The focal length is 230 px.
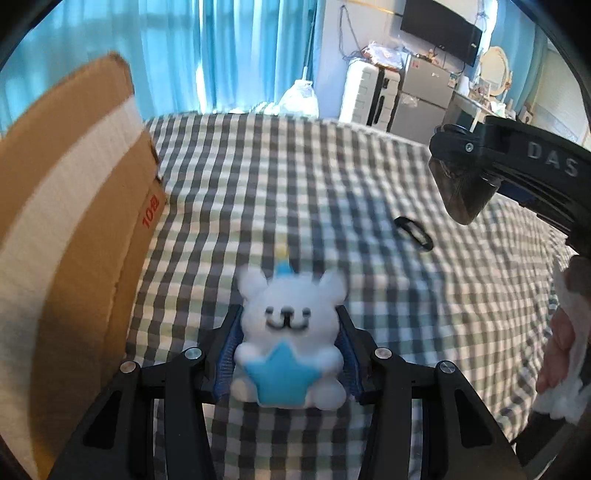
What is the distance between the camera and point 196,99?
137.1 centimetres

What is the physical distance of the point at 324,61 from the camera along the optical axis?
3.922ft

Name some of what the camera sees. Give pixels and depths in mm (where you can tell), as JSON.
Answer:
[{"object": "checked cloth", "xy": [296, 177], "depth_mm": 209}, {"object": "white bear toy", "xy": [290, 340], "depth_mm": 84}, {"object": "black oval hair clip", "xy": [414, 233], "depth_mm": 185}, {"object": "cardboard box", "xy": [67, 240]}]

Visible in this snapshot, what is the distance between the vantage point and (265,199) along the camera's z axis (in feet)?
0.63

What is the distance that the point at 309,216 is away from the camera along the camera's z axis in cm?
18.7

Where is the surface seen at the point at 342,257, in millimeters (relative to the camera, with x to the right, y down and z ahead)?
(42, 3, 167)

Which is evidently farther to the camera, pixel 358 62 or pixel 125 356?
pixel 358 62

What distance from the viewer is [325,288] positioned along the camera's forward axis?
10.7 centimetres

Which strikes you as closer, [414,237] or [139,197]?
[139,197]

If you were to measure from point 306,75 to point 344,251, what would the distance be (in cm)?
176.3

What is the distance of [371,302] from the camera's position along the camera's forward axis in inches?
5.94

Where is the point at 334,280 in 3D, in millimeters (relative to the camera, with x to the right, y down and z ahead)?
(24, 14, 114)

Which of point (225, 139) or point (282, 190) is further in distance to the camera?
point (225, 139)

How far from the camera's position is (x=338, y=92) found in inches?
54.81

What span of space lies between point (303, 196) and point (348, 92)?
59.98 inches

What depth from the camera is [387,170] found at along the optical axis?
8.95 inches

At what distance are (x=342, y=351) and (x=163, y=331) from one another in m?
0.12

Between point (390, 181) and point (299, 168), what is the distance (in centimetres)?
10.3
